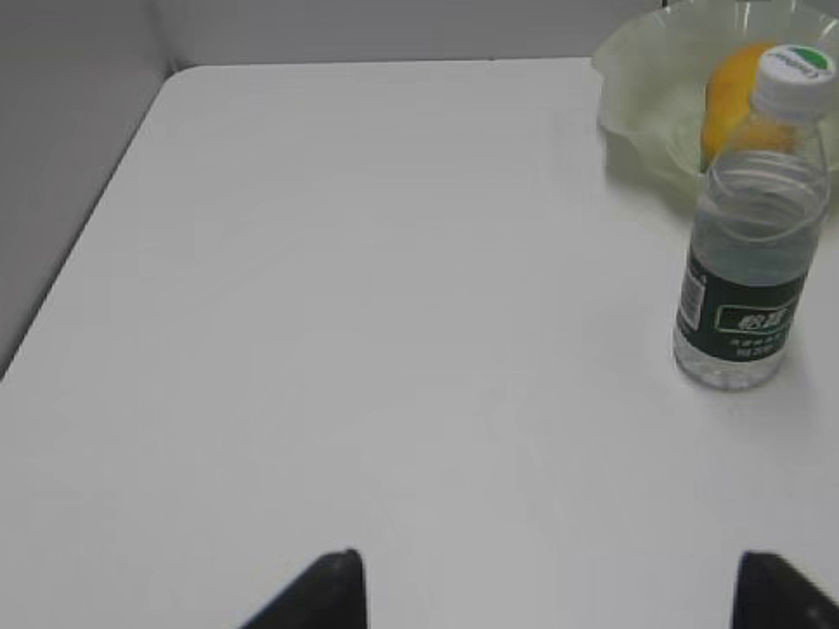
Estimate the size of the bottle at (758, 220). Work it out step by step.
True span ≈ 16.6 cm
Edges: (713, 384), (806, 47)
Apparent span = √((806 − 713)² + (384 − 47)²) = 350 px
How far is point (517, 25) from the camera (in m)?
0.67
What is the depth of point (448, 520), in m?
0.40
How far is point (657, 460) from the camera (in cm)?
41.9
